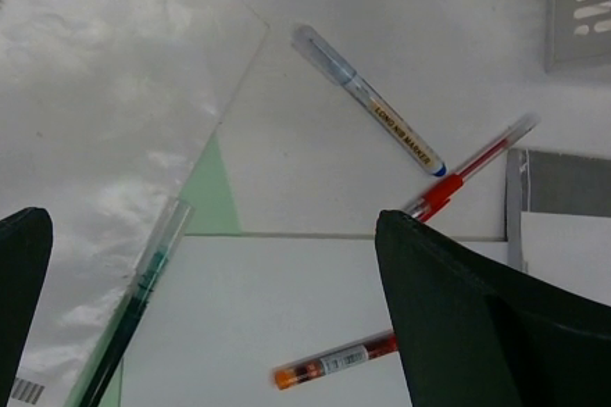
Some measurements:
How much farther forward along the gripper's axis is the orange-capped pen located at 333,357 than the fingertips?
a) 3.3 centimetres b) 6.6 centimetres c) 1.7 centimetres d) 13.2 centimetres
a
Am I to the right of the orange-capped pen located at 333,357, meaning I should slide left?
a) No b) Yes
a
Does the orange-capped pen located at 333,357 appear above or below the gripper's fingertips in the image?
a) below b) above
a
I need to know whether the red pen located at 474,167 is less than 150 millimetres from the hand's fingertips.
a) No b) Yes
a
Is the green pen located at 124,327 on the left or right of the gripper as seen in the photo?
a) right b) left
b
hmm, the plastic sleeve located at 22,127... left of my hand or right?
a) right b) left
b
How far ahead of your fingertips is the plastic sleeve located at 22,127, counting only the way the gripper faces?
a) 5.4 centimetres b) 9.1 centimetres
b
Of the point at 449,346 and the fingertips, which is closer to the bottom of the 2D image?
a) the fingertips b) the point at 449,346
b
